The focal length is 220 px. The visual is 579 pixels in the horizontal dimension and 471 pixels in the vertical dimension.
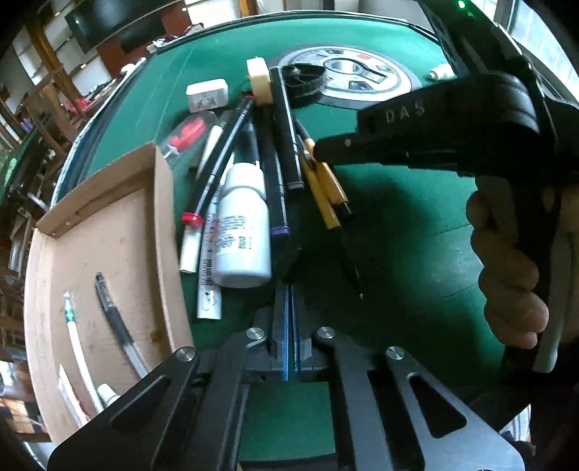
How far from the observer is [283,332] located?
84mm

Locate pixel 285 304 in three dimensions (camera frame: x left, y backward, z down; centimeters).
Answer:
(0.0, -10.2, 3.1)

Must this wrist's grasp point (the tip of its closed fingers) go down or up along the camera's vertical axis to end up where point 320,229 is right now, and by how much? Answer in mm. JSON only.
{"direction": "up", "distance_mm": 41}

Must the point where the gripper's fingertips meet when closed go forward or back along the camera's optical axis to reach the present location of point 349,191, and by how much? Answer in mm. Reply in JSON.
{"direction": "forward", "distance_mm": 31}

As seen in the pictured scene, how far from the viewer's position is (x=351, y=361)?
6.4 centimetres

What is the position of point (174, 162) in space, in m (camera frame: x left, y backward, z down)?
(0.107, -0.187, -0.073)

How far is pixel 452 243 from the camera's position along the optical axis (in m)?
0.139

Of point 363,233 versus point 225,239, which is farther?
point 363,233

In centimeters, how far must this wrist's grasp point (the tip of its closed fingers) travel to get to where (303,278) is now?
1.7

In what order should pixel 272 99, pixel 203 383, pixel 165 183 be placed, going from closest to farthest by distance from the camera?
pixel 203 383
pixel 165 183
pixel 272 99

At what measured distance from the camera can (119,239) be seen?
0.502 feet

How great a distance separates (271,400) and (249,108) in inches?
9.02

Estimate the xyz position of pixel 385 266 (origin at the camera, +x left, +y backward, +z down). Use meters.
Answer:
(-0.066, -0.138, 0.019)

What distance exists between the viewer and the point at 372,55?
0.259 metres

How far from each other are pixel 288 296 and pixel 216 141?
0.136 metres

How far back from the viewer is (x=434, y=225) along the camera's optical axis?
0.145m

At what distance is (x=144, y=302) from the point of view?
131 millimetres

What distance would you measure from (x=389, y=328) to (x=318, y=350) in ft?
0.239

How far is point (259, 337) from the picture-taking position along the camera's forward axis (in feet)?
0.260

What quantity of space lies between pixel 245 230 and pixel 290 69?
0.650 ft

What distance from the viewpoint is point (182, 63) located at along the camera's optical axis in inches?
12.36

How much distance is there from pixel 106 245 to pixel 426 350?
264mm

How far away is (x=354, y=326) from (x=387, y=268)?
4.4 centimetres

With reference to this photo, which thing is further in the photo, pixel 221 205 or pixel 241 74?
pixel 241 74

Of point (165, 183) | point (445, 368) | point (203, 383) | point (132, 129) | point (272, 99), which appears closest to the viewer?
point (203, 383)

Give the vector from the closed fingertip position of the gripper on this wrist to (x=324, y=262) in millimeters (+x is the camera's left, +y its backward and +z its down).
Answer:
(-25, -12, -19)

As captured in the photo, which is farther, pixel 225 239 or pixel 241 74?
pixel 241 74
